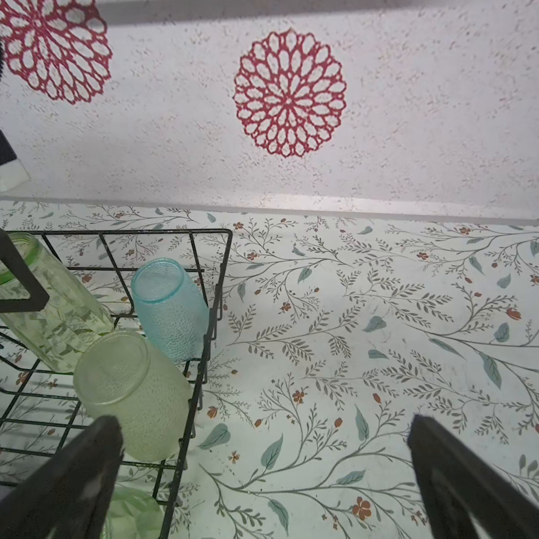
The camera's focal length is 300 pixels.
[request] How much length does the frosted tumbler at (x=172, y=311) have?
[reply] About 11.3 centimeters.
